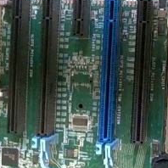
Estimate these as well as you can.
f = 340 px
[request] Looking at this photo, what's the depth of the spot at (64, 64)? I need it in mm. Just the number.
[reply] 225
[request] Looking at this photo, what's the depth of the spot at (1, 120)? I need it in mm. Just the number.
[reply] 239
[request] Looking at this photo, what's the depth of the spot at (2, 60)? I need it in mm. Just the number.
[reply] 235
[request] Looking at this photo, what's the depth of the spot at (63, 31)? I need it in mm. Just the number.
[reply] 224
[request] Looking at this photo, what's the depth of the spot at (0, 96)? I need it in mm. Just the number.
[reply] 226
